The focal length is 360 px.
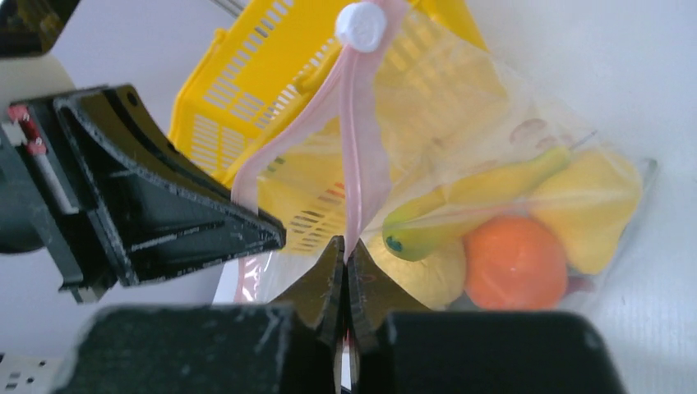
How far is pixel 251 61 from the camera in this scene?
1.945 ft

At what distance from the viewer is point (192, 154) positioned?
55.7 centimetres

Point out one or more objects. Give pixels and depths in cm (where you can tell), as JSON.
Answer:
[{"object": "zipper", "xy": [355, 139]}, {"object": "orange fruit", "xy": [514, 263], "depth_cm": 25.1}, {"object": "lemon", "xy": [590, 209]}, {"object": "banana", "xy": [468, 196]}]

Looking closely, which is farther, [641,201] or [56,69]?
[641,201]

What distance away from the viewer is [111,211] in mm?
168

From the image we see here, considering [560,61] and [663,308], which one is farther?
[560,61]

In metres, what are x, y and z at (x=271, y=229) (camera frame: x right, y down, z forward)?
(-0.039, 0.018, 0.194)

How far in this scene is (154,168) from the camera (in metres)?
0.168

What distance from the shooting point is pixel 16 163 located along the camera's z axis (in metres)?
0.145

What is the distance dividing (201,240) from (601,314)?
1.065 feet

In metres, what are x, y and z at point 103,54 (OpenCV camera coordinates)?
(-0.466, -0.275, 0.687)

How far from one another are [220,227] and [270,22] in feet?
1.546

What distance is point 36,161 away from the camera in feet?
0.489

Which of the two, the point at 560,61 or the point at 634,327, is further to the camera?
the point at 560,61

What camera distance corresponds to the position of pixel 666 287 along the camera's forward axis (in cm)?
27.3

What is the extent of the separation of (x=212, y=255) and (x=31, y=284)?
0.646m

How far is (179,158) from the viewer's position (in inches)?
7.33

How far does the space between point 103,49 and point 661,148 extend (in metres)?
0.872
